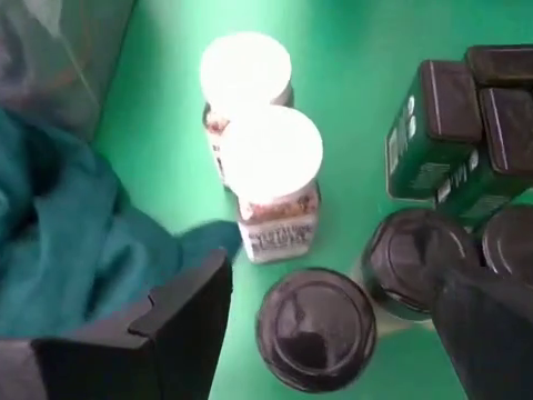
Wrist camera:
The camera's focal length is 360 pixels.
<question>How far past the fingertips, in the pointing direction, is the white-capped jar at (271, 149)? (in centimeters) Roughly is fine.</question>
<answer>Depth-wise, along the approach, the white-capped jar at (271, 149) lies in front of the fingers by 6cm.</answer>
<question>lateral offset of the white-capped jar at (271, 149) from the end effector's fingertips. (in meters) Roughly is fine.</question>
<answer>Taken left-right from the claw, the white-capped jar at (271, 149) is located 0.02m to the left.</answer>
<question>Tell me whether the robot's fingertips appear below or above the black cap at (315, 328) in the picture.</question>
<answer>In the picture, the robot's fingertips are above the black cap at (315, 328).</answer>
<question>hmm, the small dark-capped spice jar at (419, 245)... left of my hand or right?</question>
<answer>Measured against the claw, the small dark-capped spice jar at (419, 245) lies right.</answer>
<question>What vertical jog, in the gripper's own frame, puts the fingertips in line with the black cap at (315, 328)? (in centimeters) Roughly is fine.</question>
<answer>The gripper's vertical error to the black cap at (315, 328), expressed in its own frame, is 3cm down.</answer>
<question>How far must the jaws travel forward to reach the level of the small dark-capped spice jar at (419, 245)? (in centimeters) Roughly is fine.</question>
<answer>Along where the gripper points, the separation between its tips and the small dark-capped spice jar at (419, 245) is 3cm.</answer>
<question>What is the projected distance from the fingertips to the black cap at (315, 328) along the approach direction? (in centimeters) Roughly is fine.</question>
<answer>Along where the gripper points, the separation between its tips and the black cap at (315, 328) is 1cm.</answer>
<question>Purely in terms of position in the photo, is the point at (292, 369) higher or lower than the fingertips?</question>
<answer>In the photo, the point at (292, 369) appears lower than the fingertips.</answer>
